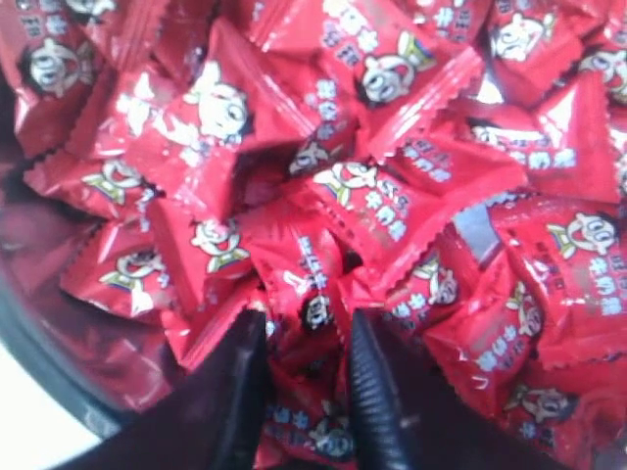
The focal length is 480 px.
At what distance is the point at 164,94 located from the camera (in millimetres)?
114

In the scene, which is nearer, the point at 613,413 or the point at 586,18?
the point at 586,18

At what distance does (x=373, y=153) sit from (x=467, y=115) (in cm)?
2.6

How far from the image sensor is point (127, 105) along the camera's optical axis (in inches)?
4.52

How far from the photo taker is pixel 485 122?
4.53 inches

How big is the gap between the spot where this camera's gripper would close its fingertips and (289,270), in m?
0.019

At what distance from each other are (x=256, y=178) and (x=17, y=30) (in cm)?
5.9

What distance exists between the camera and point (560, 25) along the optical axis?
10.3 centimetres

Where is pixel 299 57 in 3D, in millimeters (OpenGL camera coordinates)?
(-3, 34, -106)

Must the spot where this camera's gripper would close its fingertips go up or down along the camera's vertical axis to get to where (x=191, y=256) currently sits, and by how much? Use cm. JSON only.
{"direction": "up", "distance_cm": 2.2}

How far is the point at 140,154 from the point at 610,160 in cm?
10.7

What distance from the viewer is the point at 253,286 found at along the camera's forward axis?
134 mm

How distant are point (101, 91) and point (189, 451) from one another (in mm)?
87

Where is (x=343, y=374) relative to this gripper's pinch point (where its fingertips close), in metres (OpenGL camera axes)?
(0.008, -0.009, -0.002)

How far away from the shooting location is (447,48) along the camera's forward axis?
0.099 m

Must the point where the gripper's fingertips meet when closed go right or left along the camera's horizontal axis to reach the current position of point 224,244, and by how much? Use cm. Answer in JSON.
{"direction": "left", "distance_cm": 2.1}

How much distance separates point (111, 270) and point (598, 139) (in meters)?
0.118

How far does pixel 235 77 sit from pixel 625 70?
8.5 centimetres

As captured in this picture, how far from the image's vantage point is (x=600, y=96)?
0.104 metres

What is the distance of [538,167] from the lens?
11.1 centimetres

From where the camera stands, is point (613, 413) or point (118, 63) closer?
point (118, 63)

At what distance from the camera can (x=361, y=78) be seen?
99mm

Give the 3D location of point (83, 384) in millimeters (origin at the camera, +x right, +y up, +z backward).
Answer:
(-53, -40, -114)

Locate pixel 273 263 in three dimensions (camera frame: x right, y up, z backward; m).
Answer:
(-0.010, -0.012, -0.122)
